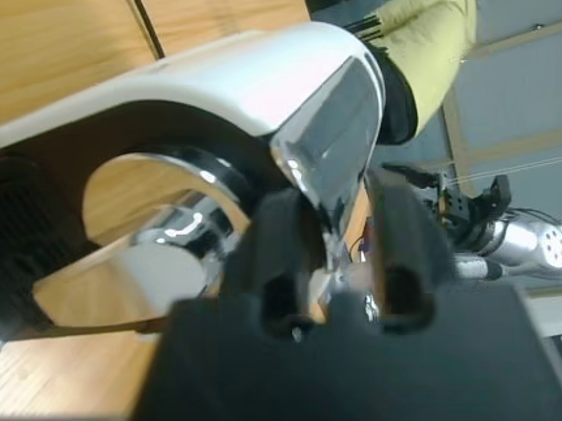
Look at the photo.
Point x=151, y=58 lies at roughly 39.7 cm from the camera.
In this image, the depth of point x=537, y=166 is roughly 210.6 cm.
When point x=179, y=187 and point x=454, y=112 are compared by distance to the camera, the closer is point x=179, y=187.
In terms of distance to the camera, between point x=522, y=128 and point x=90, y=71 the larger belongs to point x=522, y=128.
